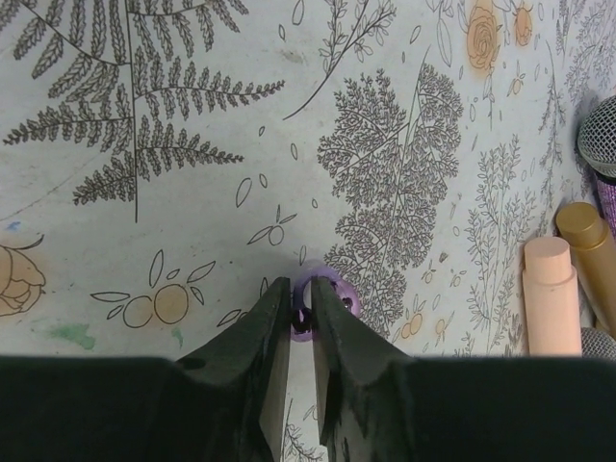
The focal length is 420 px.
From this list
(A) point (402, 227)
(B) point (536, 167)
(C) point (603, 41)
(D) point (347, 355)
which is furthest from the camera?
(C) point (603, 41)

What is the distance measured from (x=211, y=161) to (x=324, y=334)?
6.3 cm

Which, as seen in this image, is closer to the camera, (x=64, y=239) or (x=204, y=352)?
(x=204, y=352)

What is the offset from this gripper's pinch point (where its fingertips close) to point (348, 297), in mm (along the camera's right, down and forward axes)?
(19, 7, 18)

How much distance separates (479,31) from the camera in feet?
0.643

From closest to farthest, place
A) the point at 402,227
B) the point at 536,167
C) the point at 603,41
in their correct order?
the point at 402,227 → the point at 536,167 → the point at 603,41

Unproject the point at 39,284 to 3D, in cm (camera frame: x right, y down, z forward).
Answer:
(-6.7, 1.3, 10.2)

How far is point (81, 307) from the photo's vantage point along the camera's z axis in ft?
0.360

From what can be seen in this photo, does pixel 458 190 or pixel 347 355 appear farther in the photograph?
pixel 458 190

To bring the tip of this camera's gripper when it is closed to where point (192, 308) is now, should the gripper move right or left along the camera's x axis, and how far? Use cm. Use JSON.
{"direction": "left", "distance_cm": 3.4}

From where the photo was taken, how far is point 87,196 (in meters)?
0.105

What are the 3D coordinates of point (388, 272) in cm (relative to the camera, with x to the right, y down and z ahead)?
(3.6, 1.9, 19.0)

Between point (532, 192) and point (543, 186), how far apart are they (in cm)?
1.5

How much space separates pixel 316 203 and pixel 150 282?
2.54 inches

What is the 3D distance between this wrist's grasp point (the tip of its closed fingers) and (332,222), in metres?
0.029

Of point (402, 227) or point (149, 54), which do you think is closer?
point (149, 54)

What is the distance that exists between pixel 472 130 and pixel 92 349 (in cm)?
18.9

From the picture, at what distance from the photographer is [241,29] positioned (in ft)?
0.400

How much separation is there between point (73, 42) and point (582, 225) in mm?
306

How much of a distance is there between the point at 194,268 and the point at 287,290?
0.098 feet

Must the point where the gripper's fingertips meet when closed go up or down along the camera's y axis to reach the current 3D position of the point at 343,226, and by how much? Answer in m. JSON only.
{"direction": "up", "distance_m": 0.022}

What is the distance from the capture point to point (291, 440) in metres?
0.173

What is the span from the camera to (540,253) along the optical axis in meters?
0.260

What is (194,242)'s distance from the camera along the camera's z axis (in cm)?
12.7

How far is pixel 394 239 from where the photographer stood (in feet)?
0.614

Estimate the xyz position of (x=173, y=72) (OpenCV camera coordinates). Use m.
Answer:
(-0.036, -0.043, 0.112)

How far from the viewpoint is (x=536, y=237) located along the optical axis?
286mm
